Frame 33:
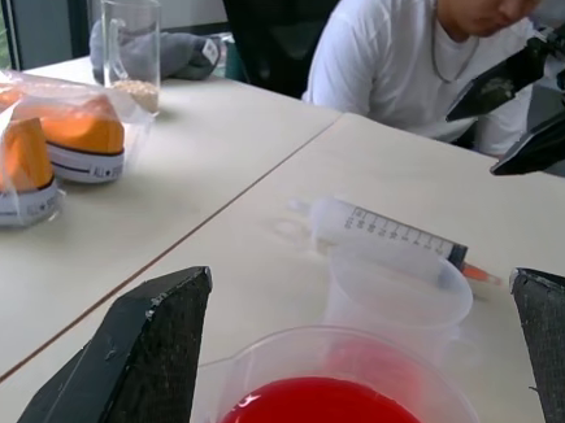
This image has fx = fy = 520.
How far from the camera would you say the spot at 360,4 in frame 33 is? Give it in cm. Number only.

92.6

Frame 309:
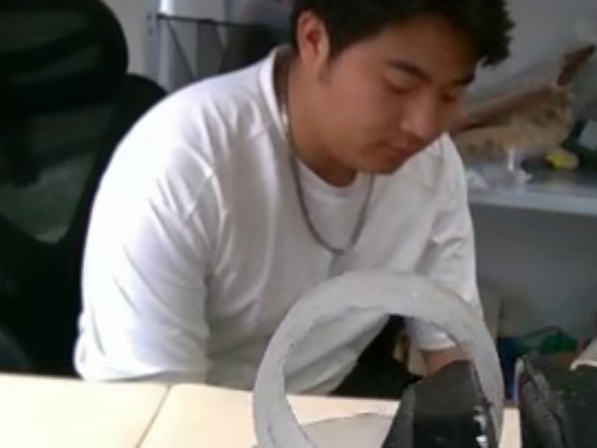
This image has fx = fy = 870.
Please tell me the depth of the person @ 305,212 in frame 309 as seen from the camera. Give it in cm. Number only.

92.8

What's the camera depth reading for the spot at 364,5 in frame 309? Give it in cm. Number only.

80.4

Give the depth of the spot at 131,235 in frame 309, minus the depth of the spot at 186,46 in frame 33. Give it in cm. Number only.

13.4

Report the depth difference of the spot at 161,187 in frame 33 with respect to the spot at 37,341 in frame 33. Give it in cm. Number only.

17.5

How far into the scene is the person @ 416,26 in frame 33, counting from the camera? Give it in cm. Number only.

92.4

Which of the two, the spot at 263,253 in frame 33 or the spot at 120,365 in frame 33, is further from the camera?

spot at 263,253 in frame 33

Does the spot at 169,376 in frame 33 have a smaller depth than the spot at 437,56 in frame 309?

Yes

